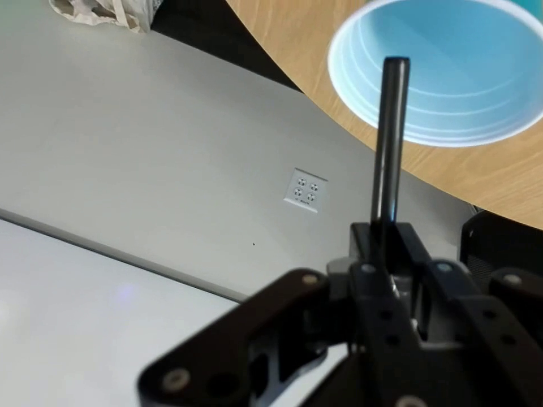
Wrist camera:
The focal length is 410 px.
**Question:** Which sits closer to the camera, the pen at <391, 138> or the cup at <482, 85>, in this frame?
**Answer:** pen

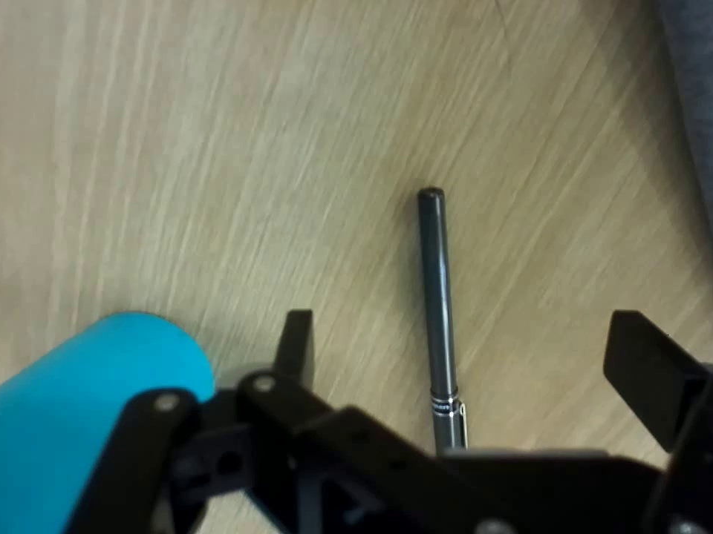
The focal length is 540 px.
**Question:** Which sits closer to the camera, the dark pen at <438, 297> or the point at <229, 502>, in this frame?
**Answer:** dark pen at <438, 297>

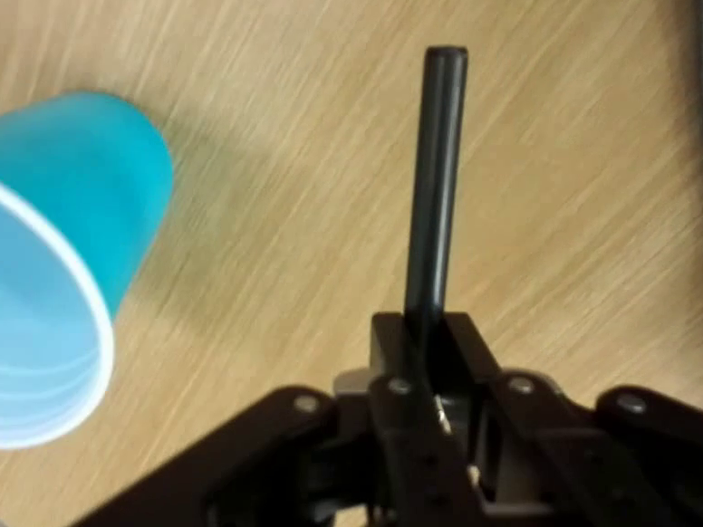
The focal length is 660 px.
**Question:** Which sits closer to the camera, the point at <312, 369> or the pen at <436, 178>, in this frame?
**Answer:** pen at <436, 178>

